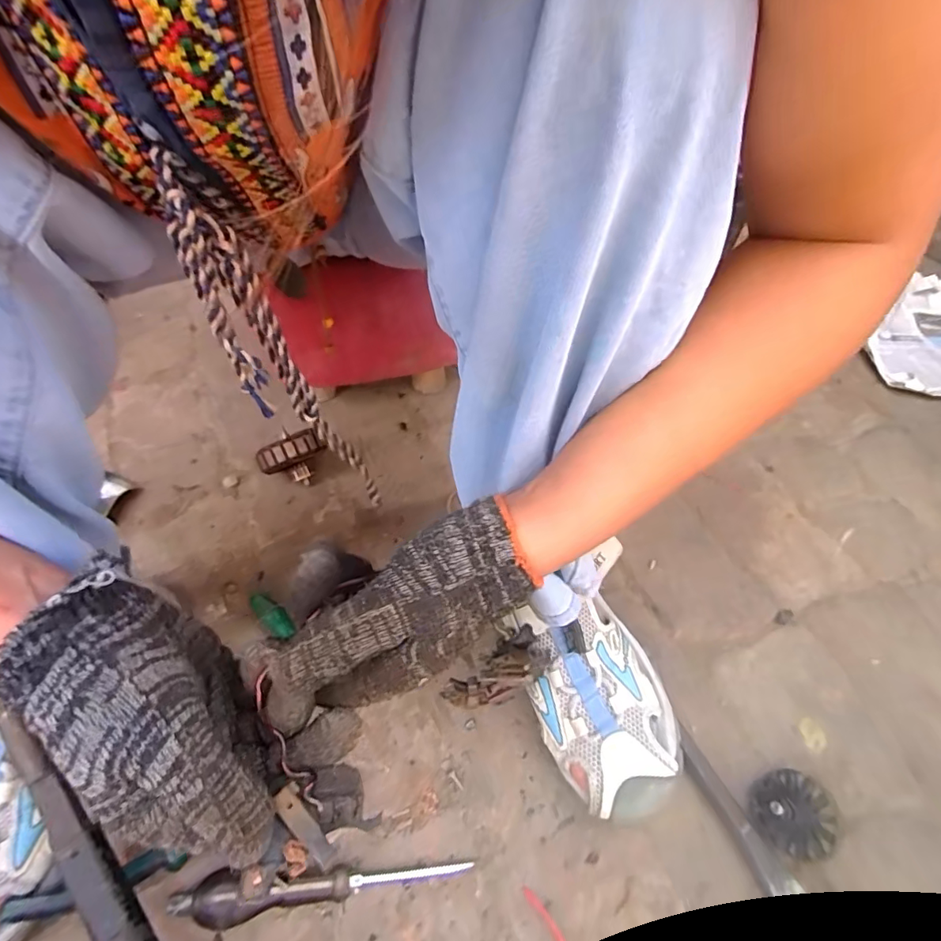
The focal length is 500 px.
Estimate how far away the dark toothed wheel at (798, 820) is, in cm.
36.2
